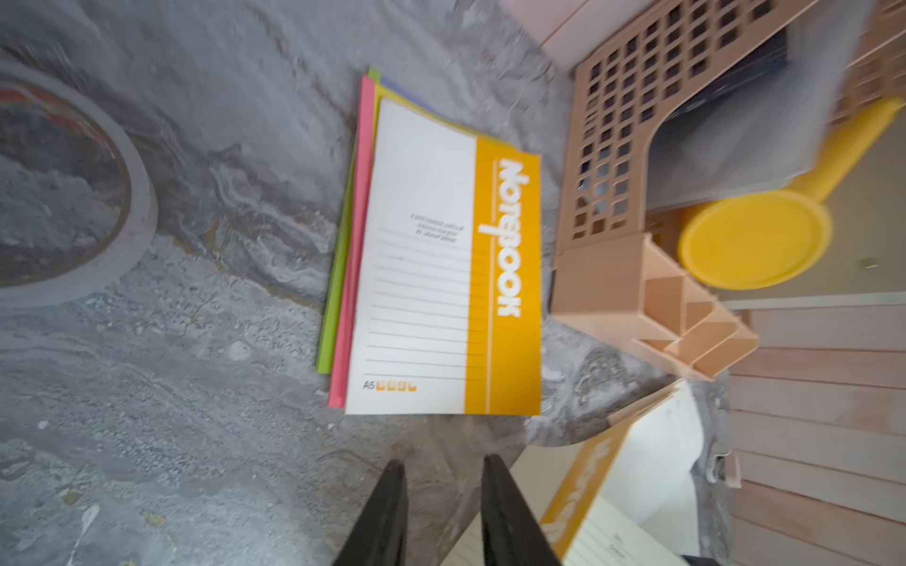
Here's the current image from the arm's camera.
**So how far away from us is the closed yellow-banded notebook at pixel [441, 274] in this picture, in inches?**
8.7 in.

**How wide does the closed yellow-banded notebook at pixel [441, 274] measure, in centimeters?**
14.7 cm.

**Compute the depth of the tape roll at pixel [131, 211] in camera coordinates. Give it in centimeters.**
14.5 cm.

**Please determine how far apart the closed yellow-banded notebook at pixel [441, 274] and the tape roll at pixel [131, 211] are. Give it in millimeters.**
162 mm.

